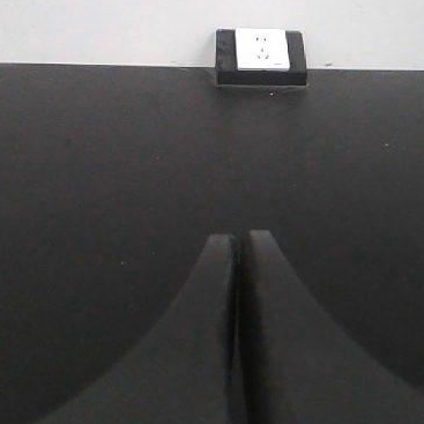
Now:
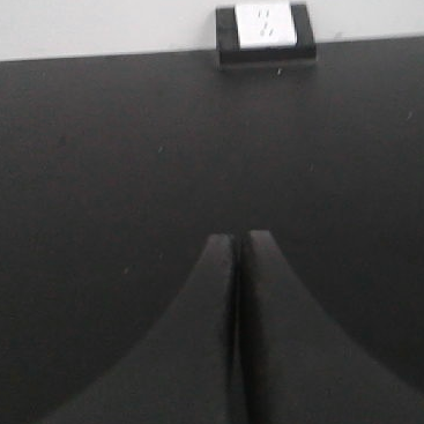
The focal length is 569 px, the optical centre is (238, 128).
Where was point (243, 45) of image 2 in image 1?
[240, 67]
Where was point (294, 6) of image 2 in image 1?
[289, 34]
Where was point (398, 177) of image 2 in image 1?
[373, 199]
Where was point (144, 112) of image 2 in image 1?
[145, 122]
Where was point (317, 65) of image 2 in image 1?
[307, 91]
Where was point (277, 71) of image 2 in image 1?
[270, 93]
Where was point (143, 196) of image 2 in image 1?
[141, 199]
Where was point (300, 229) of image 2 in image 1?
[282, 238]
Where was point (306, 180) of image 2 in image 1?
[290, 195]
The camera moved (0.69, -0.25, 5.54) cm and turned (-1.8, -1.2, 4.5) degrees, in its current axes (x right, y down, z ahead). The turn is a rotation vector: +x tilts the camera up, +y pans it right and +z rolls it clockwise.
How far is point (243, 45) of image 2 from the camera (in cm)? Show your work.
Match in image 1: (240, 67)
Lens distortion: small
Corrected for the turn = (240, 67) rotated by (1.8, 1.2, -4.5) degrees = (246, 48)
Disparity in x = 246 − 243 = 3 px, too small to triangulate
Depth by eye ≈ 84.5 cm
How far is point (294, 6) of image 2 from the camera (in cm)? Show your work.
Match in image 1: (289, 34)
Lens distortion: small
Corrected for the turn = (289, 34) rotated by (1.8, 1.2, -4.5) degrees = (293, 11)
Disparity in y = 11 − 6 = 5 px, too small to triangulate
Depth by eye ≈ 90.0 cm
